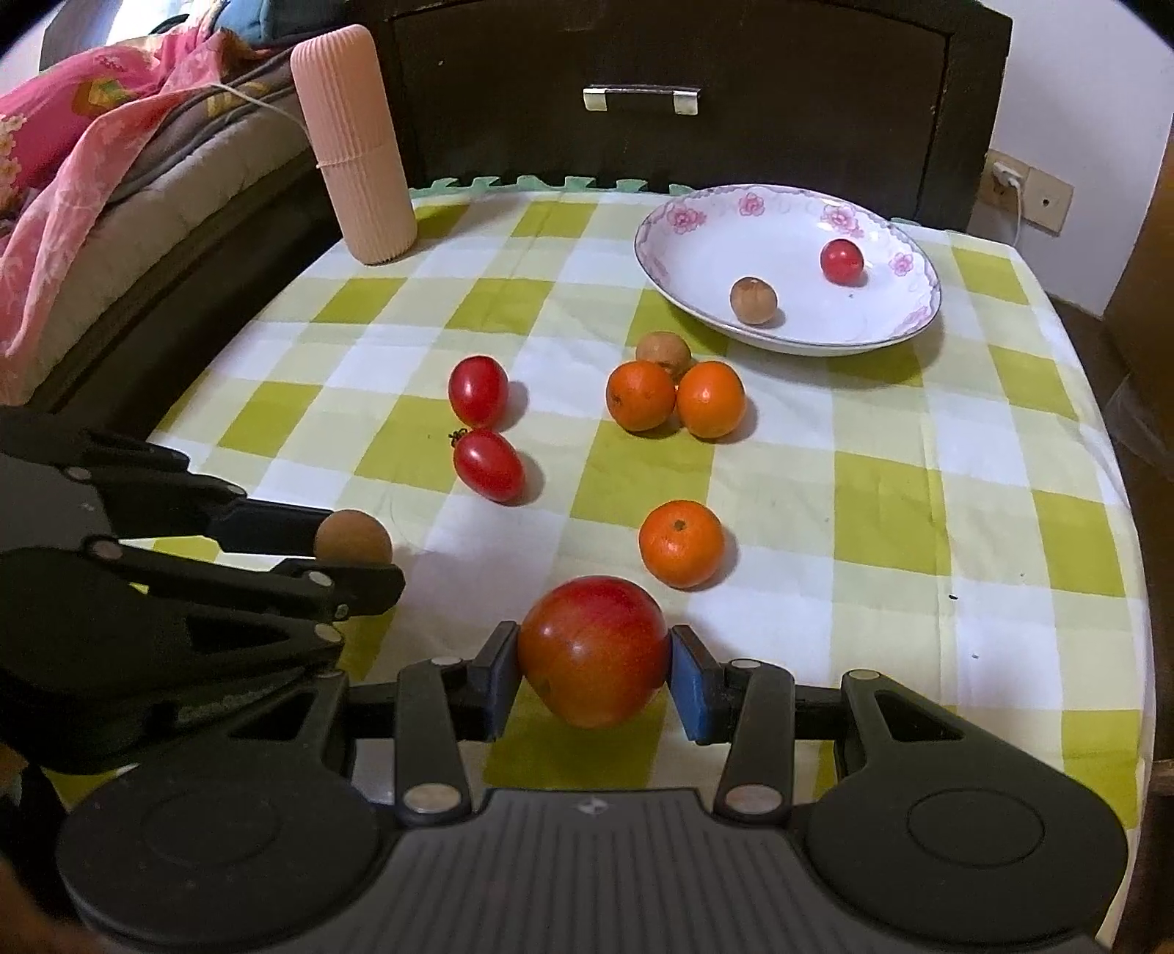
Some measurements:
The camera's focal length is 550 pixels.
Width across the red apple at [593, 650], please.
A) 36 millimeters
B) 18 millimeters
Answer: A
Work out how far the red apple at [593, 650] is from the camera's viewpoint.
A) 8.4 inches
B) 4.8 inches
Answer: B
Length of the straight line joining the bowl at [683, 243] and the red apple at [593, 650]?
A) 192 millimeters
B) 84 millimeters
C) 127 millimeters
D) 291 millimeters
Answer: D
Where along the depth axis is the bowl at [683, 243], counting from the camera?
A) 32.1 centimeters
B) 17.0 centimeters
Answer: A
